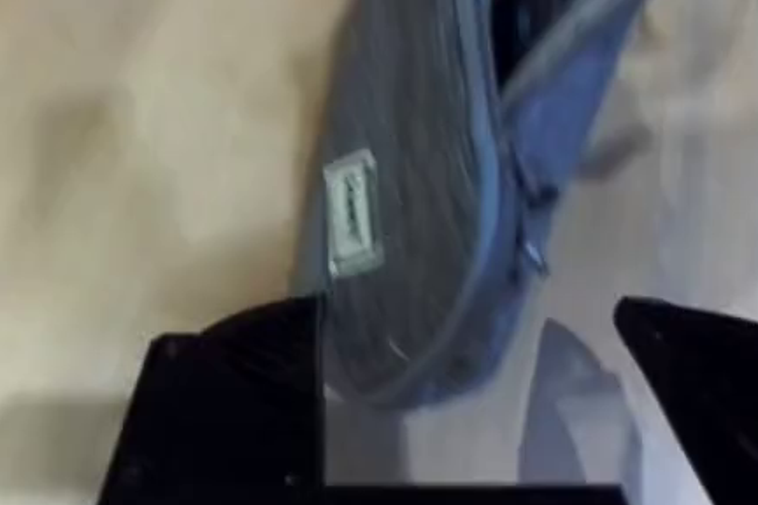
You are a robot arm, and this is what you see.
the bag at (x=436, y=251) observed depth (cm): 17.3
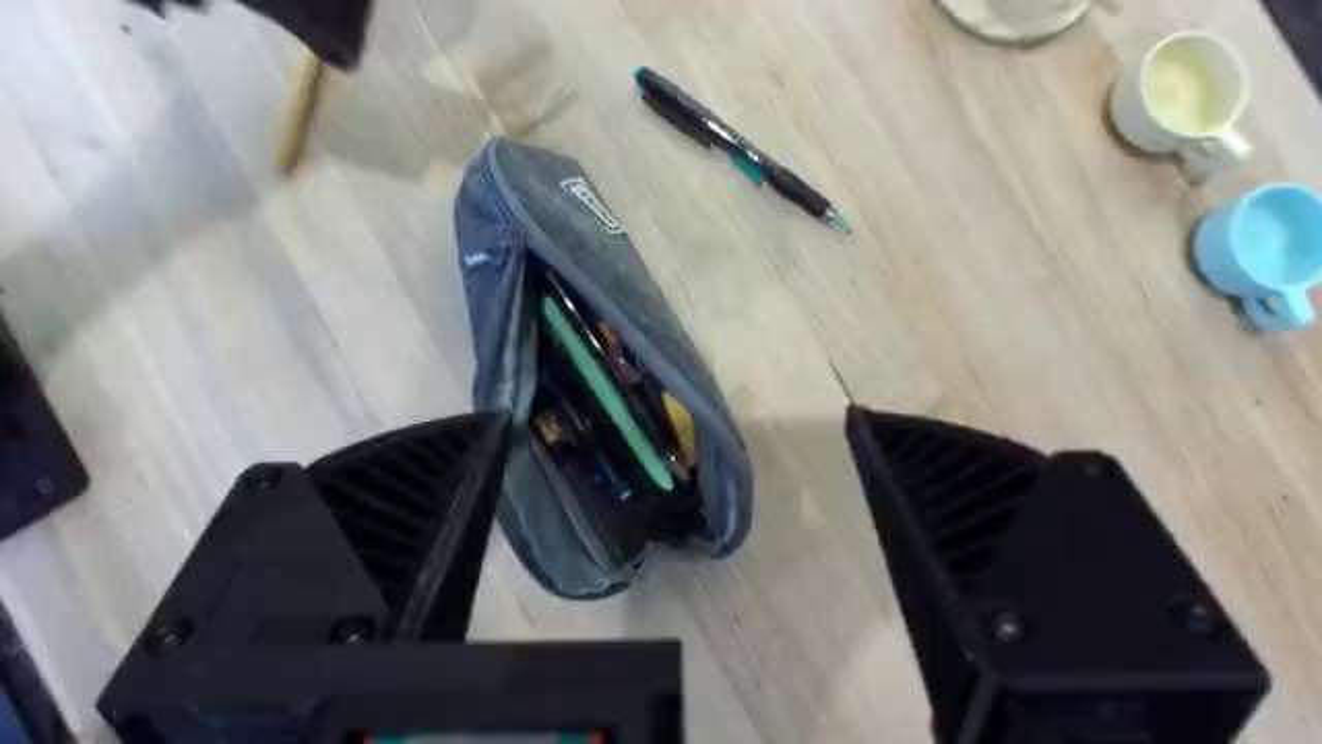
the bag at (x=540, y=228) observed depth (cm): 32.3
